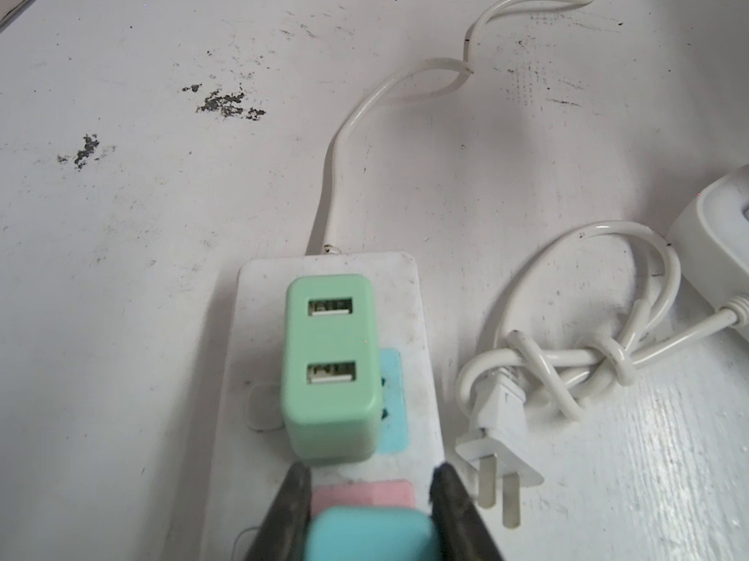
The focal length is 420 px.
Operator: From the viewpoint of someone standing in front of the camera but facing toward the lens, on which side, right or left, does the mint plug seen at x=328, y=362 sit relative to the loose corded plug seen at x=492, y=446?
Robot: right
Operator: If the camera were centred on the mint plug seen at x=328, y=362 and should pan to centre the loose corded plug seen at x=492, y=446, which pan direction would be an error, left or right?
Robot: left
